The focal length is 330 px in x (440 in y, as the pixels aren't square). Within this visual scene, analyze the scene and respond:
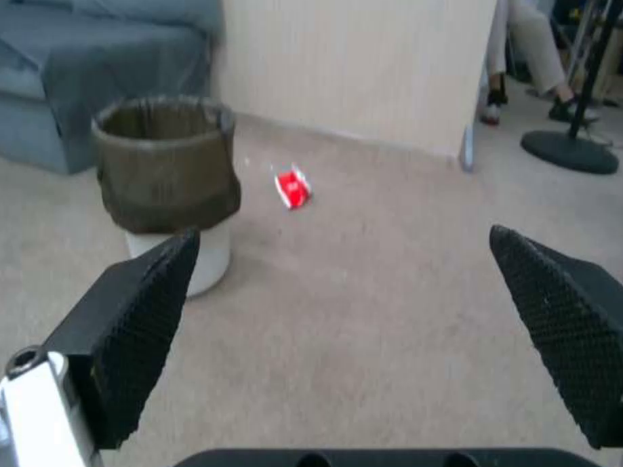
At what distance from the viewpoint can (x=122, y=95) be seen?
1.096 meters

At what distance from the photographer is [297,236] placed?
875 millimetres

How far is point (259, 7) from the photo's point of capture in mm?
1445

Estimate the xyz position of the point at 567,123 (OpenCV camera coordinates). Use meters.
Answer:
(1.634, -0.529, 2.075)

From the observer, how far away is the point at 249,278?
73.9cm

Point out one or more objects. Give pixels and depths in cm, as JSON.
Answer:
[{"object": "red packet", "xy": [293, 188], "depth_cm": 102.6}]

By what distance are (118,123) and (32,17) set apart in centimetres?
87.6

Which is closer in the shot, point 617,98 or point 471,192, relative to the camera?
point 471,192

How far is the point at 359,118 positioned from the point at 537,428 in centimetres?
117.9

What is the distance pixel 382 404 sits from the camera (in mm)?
526

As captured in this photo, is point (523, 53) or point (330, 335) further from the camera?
point (523, 53)

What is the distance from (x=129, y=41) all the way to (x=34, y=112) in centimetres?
32.7

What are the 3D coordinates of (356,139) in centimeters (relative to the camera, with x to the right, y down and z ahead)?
(20.8, -32.1, 151.6)

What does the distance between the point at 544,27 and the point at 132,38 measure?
2.316 meters

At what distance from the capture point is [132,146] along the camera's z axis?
1.743ft

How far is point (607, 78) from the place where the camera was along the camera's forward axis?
2880 mm

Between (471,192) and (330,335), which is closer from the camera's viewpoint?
(330,335)

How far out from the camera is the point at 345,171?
1.220 m
